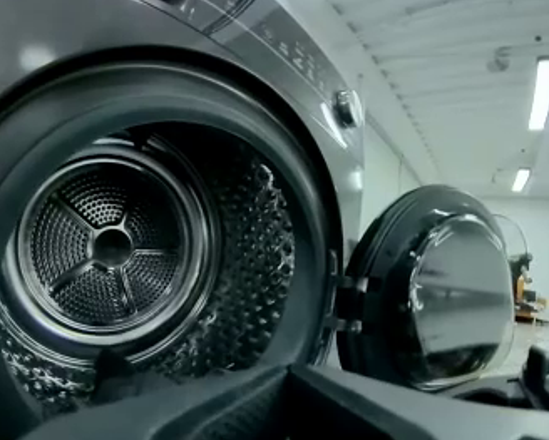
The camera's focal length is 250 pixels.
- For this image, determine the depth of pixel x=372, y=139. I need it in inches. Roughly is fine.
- 114 in
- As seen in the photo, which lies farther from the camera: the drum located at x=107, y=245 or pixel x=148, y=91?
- The drum located at x=107, y=245
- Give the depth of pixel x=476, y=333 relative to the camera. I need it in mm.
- 364 mm
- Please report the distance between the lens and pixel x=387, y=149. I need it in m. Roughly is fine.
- 3.25 m
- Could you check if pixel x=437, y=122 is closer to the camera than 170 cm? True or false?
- False
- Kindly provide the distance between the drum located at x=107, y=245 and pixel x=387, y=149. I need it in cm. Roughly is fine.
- 348 cm
